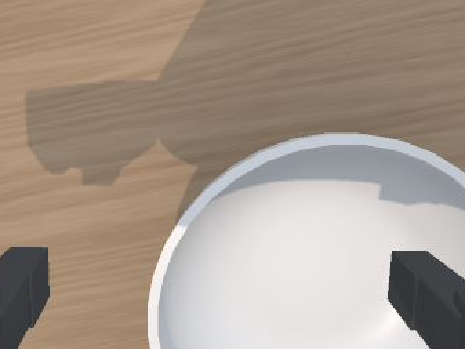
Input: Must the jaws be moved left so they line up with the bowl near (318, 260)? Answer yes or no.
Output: No
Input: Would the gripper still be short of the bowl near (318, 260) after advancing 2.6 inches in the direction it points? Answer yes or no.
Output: No
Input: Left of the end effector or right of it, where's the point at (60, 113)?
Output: left
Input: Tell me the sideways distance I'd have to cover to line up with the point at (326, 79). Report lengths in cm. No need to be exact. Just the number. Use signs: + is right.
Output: +4
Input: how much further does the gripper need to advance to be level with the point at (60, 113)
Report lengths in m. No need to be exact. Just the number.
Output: 0.05
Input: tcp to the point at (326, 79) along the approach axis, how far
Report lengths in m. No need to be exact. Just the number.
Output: 0.05
